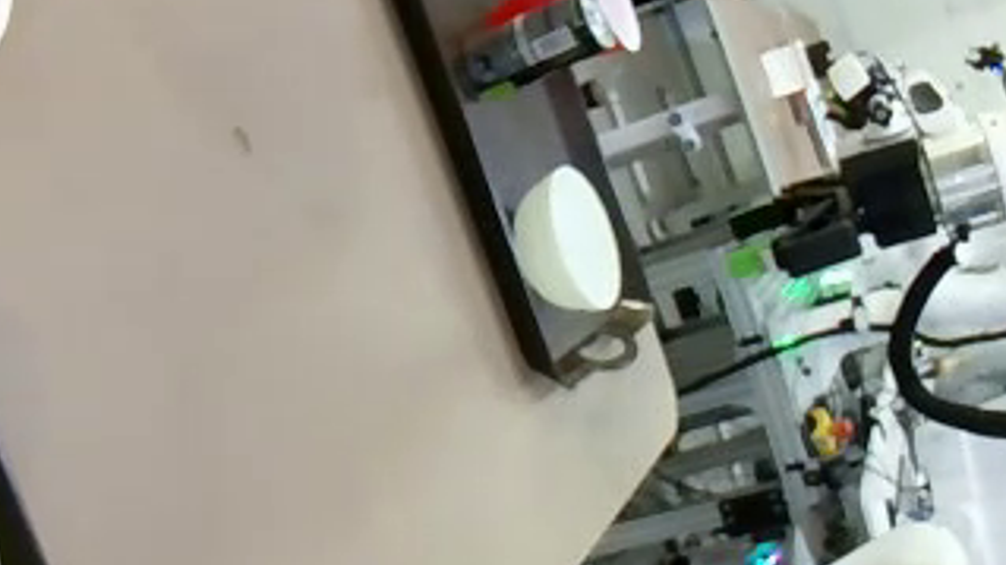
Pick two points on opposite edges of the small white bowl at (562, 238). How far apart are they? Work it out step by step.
Actual size ≈ 11.3 cm
Edges: (543, 178), (587, 310)
Size in the image = √((587 - 543)² + (310 - 178)²) = 139 px
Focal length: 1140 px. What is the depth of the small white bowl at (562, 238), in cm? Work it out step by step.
Depth = focal length · actual size / size in the image = 1140 · 11.3 / 139 = 92.7 cm
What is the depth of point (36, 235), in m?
0.481
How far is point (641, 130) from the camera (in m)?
2.589
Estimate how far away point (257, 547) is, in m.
0.559
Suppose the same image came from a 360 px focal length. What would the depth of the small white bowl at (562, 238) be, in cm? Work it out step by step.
Depth = focal length · actual size / size in the image = 360 · 11.3 / 139 = 29.3 cm
